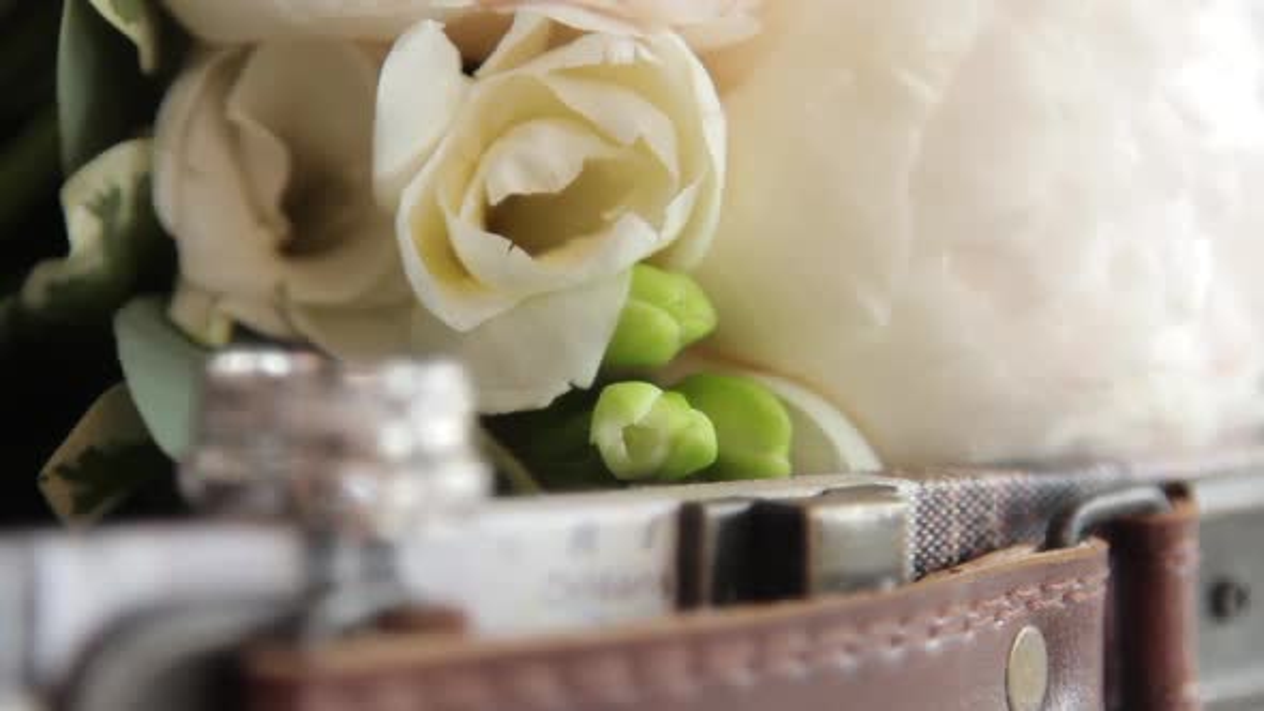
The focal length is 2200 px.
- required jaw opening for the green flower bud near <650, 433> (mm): 9
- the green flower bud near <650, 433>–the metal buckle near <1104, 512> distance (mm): 50
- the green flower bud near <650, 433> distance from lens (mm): 202
